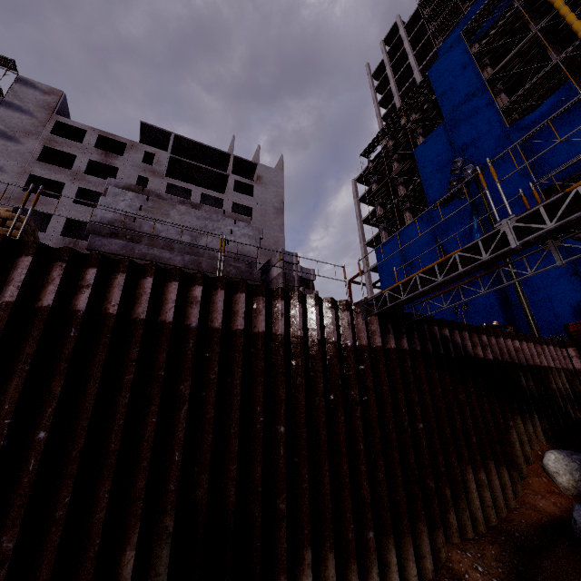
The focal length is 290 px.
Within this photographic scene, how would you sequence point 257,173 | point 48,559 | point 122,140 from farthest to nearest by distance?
point 257,173 > point 122,140 > point 48,559

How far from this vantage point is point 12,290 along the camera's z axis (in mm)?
4938

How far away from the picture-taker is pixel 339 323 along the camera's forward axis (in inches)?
312

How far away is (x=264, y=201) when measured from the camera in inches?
1608

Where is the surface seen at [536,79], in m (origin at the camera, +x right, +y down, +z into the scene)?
(18.32, -15.75, 21.67)

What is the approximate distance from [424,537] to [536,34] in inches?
1347

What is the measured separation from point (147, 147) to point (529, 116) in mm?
38321

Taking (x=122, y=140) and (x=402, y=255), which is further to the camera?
(x=122, y=140)

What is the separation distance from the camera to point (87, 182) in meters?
30.7

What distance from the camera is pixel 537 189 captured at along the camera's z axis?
66.4ft

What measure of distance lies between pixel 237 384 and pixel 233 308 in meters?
1.71

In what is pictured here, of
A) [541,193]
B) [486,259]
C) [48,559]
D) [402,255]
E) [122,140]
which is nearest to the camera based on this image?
[48,559]

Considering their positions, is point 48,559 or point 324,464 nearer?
point 48,559

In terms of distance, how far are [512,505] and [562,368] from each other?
720cm

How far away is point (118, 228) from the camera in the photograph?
6.45 meters

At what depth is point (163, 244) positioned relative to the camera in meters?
7.21

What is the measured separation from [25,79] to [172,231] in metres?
42.3

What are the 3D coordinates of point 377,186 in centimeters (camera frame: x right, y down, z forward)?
(1202, -1441, 4028)

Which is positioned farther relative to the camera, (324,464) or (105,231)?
(105,231)

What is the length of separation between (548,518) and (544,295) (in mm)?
16137

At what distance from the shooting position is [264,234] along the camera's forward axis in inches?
1516

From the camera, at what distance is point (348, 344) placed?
765cm

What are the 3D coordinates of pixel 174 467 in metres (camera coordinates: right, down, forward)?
(-1.98, 3.03, 4.96)
